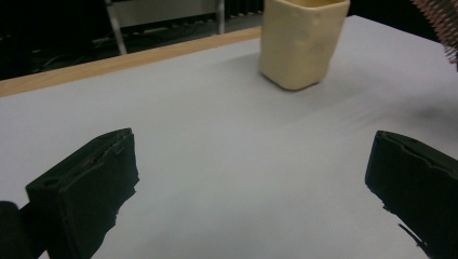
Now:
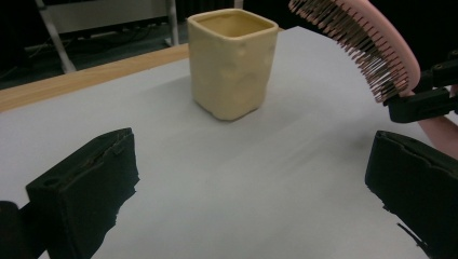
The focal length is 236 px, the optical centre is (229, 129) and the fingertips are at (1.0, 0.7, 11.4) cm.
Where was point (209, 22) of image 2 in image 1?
out of view
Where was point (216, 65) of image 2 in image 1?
[291, 34]
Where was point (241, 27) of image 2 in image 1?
[315, 1]
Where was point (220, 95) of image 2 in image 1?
[290, 64]
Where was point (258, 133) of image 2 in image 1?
[321, 102]
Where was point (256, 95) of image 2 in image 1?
[321, 67]
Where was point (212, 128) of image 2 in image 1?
[275, 97]
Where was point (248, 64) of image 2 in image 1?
[320, 34]
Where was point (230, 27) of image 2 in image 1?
[305, 1]
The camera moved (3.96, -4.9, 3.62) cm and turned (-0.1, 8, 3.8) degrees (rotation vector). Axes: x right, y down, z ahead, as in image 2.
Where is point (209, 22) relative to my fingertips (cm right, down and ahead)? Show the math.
Match in image 1: out of view, so can't triangulate
Depth by eye ≈ 28.5 cm
Right of the camera ≈ -2.4 cm
Down from the camera ≈ -13.2 cm
From the fingertips = (right, down, depth) - fingertips = (-2.4, -13.2, 28.5) - (1.0, 0.7, 11.4) = (-3.4, -13.9, 17.1) cm
Between the fingers? no
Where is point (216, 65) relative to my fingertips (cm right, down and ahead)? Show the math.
Match in image 1: (291, 34)
Lens distortion: small
Without the rotation = (291, 34) rotated by (0.1, -8, -3.8) degrees = (251, 33)
Disparity in x = 251 - 216 = 35 px
Pixels from centre = 251 - 229 = 22 px
Depth = (focal length · move right - pixels from centre · move ahead) / disparity = (236 · 3.96 - 22 · 3.62) / 35 = (934.56 - 79.64) / 35 = 854.92 / 35 = 24.4 cm
Right of the camera = (x - centre x) · depth / focal length = (216 - 229) · 24.4 / 236 = -1.3 cm
Down from the camera = (y - centre y) · depth / focal length = (65 - 129) · 24.4 / 236 = -6.6 cm
From the fingertips = (right, down, depth) - fingertips = (-1.3, -6.6, 24.4) - (1.0, 0.7, 11.4) = (-2.3, -7.3, 13.0) cm
Between the fingers? no
